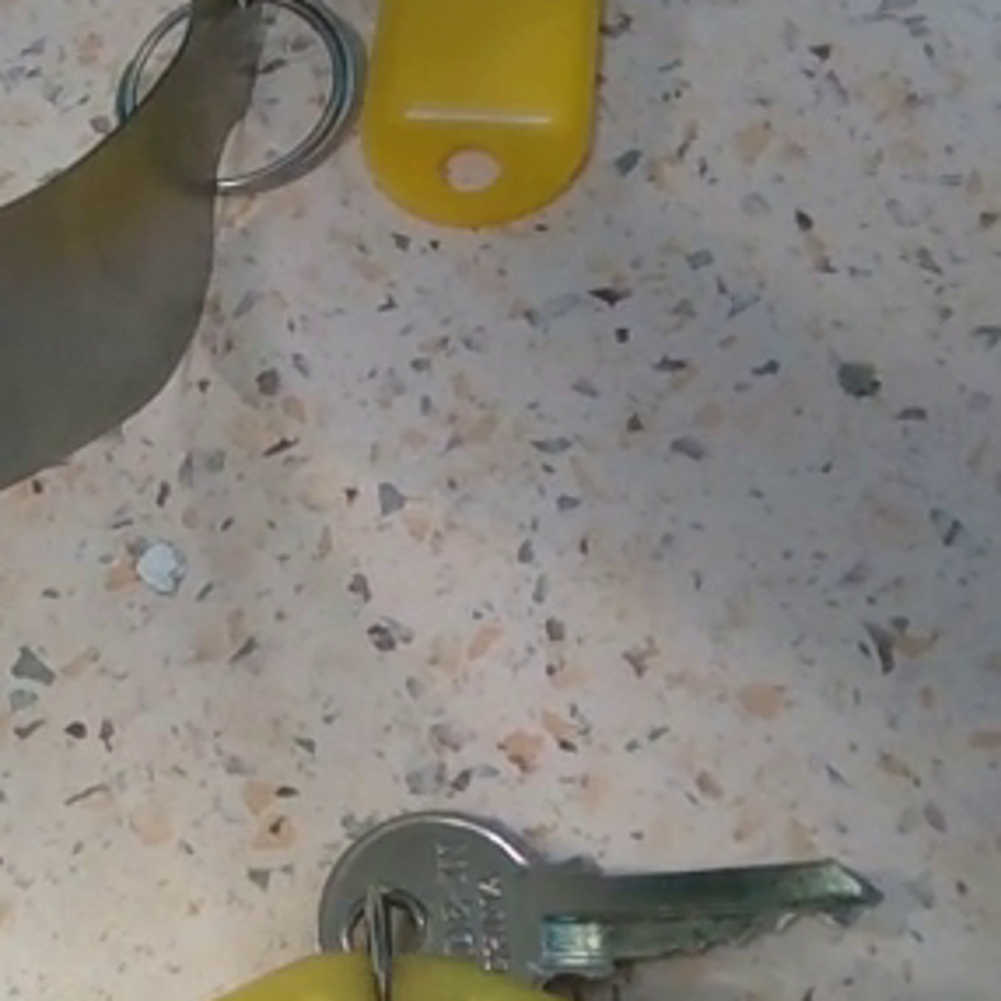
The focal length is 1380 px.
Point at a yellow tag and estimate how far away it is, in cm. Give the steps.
Position in the image: (491, 1)
Edges: (380, 16), (595, 46)
Size in pixels = √((595 − 380)² + (46 − 16)²) = 217 px
Physical size ≈ 2.1 cm
Distance from the camera = focal length × physical size / size in pixels = 1380 × 2.1 / 217 = 13.4 cm
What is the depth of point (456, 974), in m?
0.087
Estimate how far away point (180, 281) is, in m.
0.126
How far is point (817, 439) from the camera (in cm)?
11.6
